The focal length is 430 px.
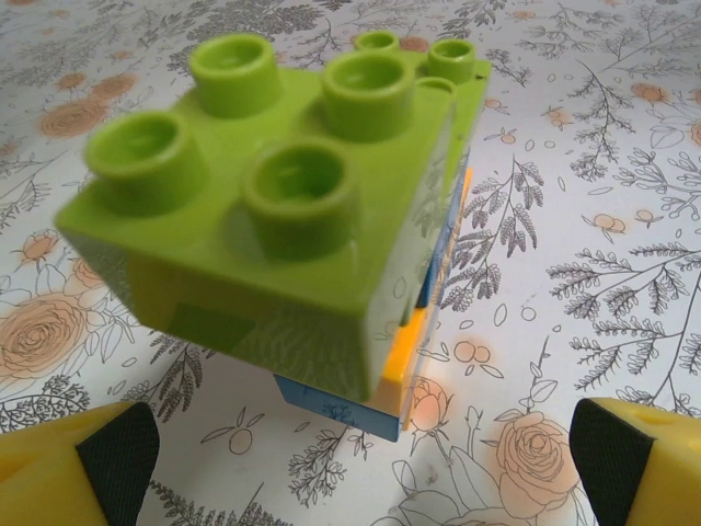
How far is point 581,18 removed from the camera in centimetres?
33.7

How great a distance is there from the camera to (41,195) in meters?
0.23

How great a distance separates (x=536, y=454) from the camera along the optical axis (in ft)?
0.46

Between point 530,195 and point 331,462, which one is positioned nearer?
point 331,462

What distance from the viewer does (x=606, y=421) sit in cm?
8.1

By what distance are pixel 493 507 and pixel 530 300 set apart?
8.1 centimetres

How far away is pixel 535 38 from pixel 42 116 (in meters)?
0.36

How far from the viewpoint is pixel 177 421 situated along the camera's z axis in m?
0.15

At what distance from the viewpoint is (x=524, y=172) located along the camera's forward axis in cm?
22.5

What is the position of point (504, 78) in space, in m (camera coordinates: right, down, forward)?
(0.101, -0.125, 0.286)

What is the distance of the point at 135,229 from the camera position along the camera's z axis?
0.04m

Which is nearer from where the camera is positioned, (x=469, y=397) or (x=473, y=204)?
(x=469, y=397)

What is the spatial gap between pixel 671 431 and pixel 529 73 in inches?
10.81

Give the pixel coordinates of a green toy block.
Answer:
[297, 230]

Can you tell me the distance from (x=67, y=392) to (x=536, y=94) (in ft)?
0.97

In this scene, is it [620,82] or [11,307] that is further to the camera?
[620,82]

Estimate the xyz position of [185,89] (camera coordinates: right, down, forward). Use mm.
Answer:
(-119, -123, 299)

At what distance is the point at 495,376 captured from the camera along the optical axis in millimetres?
156
